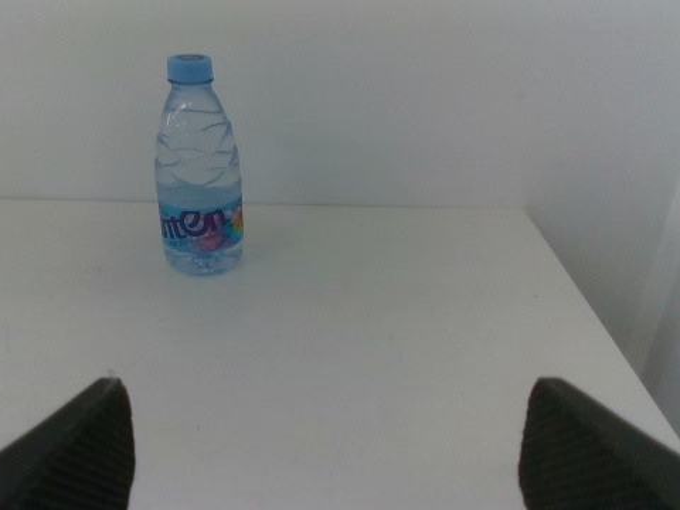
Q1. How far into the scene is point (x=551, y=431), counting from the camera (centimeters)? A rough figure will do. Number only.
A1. 11

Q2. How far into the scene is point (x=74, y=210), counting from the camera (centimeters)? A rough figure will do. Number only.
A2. 62

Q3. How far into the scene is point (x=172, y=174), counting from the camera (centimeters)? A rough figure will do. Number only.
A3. 48

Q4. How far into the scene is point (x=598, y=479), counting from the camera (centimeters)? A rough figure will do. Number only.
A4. 10

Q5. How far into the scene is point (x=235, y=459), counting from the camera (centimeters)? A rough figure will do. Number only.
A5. 34

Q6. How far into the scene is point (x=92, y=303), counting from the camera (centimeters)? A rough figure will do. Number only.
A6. 47

